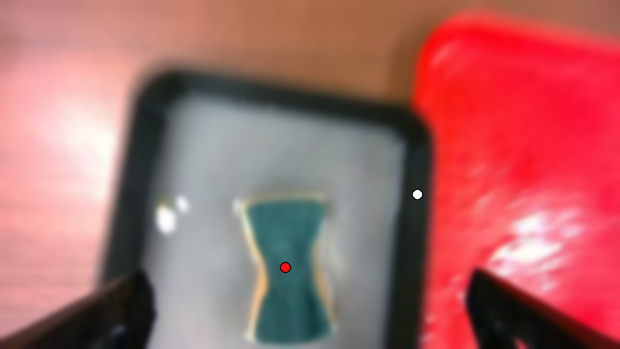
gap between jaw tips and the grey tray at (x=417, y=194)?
about 13.9 cm
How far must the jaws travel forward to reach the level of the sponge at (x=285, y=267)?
about 7.4 cm
